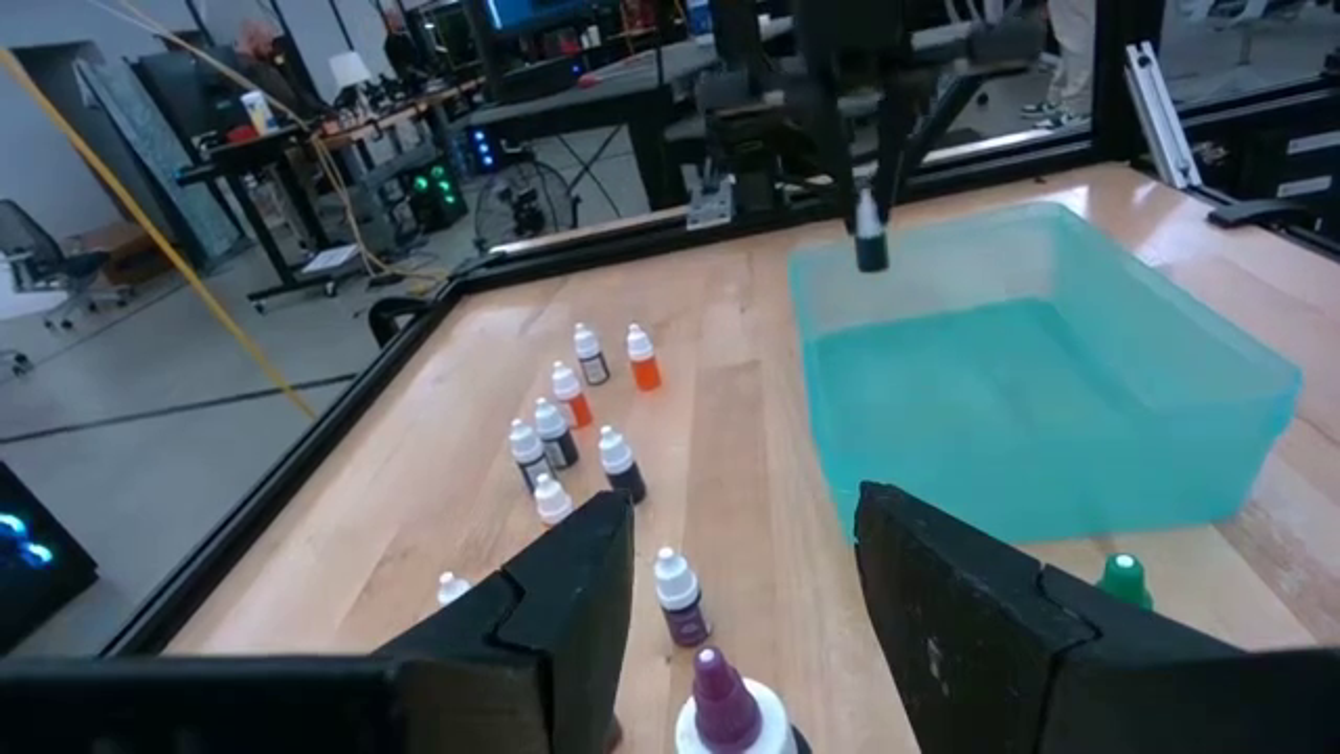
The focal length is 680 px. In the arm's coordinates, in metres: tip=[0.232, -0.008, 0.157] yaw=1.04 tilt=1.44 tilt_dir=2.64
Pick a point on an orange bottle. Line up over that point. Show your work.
Orange bottle: pixel (578, 417)
Spot straight below the gripper: below the picture
Gap right in the picture ≈ -0.117 m
Gap up in the picture ≈ 0.328 m
Picture right, in the arm's axes = (cos(yaw), sin(yaw)) = (cos(1.04), sin(1.04)) = (0.506, 0.862)
Picture up, in the arm's axes = (-sin(yaw), cos(yaw)) = (-0.862, 0.506)
Move = gap right × picture right + gap up × picture up = -0.117 × (0.506, 0.862) + 0.328 × (-0.862, 0.506) = (-0.342, 0.065) m
New position = tip + move = (0.232, -0.008) + (-0.342, 0.065) = (-0.110, 0.057) m
Distance to move = √((-0.342)² + 0.065²) = 0.348 m
Lined up to begin with (within 0.02 m)? 0.348 ≥ 0.02, so no
